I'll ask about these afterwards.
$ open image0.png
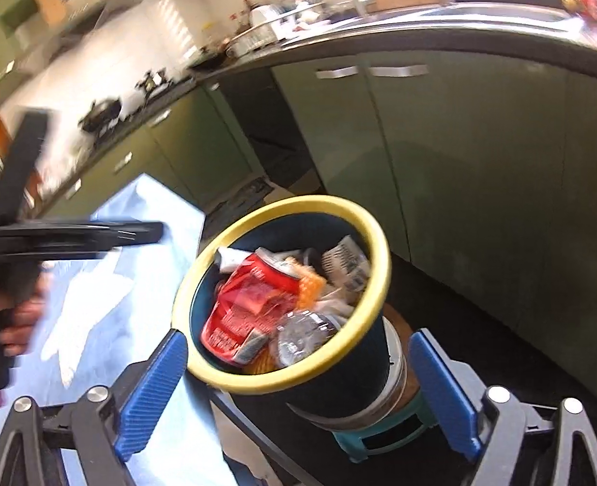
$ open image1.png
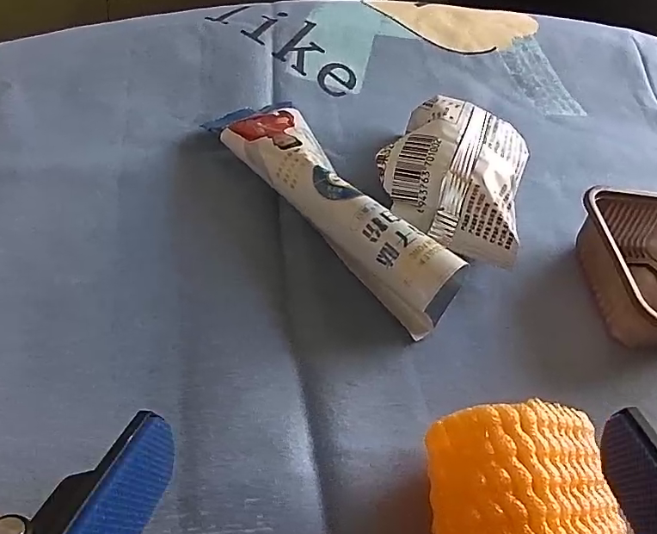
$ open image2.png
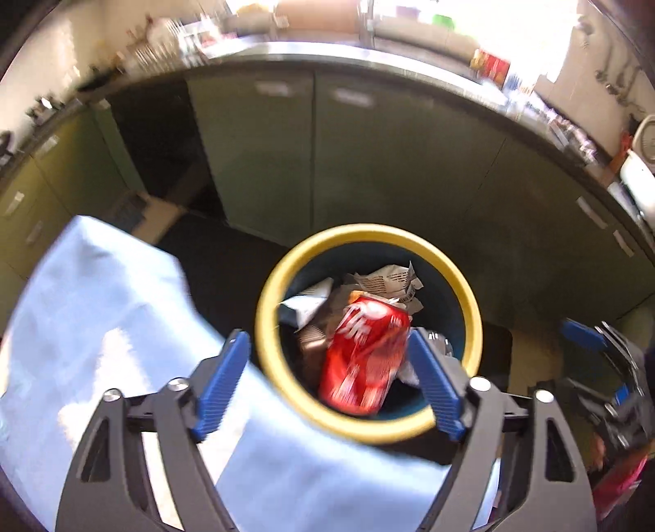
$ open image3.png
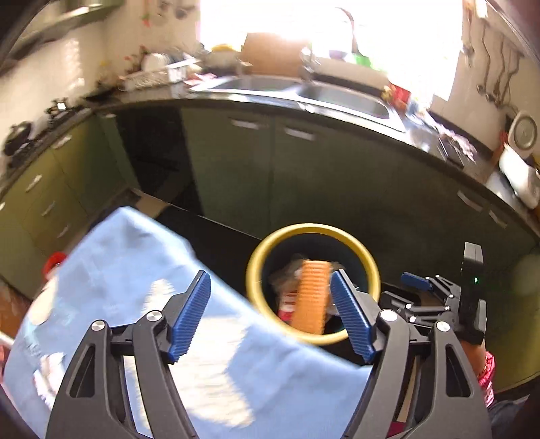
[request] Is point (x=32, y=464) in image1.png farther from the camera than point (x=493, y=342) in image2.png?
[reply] nope
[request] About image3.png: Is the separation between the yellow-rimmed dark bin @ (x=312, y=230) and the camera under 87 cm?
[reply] yep
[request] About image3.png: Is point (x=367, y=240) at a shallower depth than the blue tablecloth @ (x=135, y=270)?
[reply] nope
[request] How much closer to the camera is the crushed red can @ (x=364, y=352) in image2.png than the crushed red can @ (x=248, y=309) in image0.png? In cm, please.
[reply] 4.7
